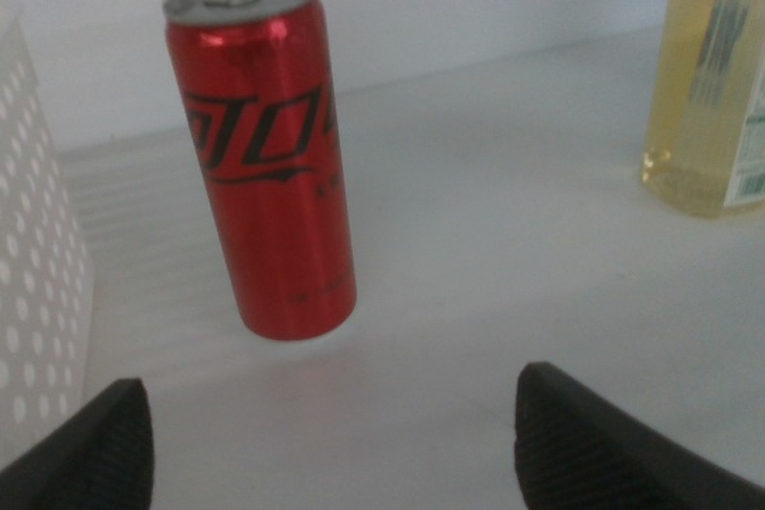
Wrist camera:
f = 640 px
Would at least one of these be false in the camera view: 'the yellow bottle at (x=706, y=140) is right of the gripper', 'the gripper is left of the yellow bottle at (x=706, y=140)'?
1. yes
2. no
=> 2
Moving sideways, through which edge could the yellow bottle at (x=706, y=140) leave the frame only after the longer trip: left or right?
1. left
2. right
=> 1
